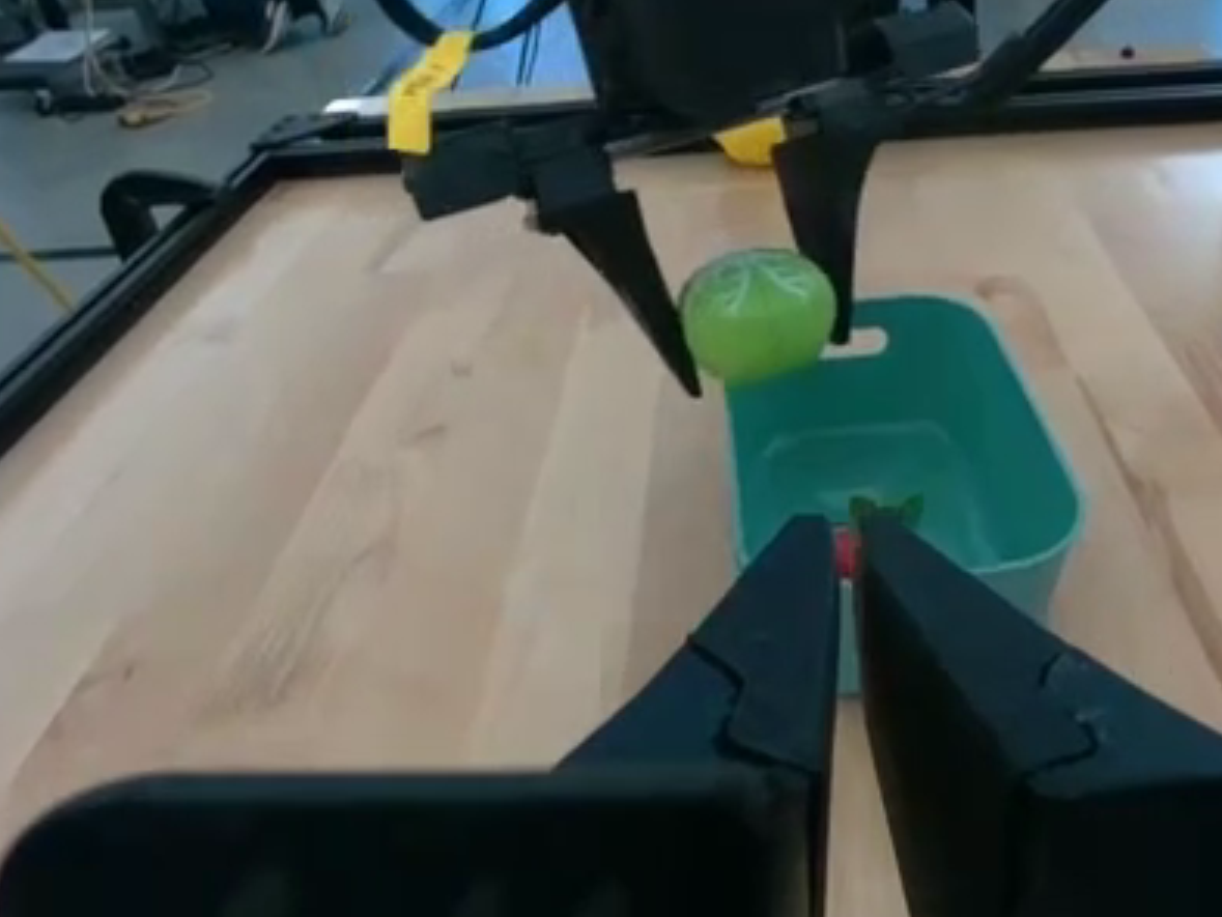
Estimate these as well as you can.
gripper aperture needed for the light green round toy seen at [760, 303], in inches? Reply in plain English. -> The real width of the light green round toy seen at [760, 303] is roughly 1.8 inches.
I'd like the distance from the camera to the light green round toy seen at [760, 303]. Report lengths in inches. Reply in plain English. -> From where the picture was taken, the light green round toy seen at [760, 303] is about 11.7 inches away.
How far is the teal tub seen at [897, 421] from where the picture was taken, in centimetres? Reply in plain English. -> The distance between the lens and the teal tub seen at [897, 421] is 40.8 centimetres.
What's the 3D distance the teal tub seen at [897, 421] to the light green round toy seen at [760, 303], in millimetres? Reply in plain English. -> The distance separating the teal tub seen at [897, 421] and the light green round toy seen at [760, 303] is roughly 129 millimetres.
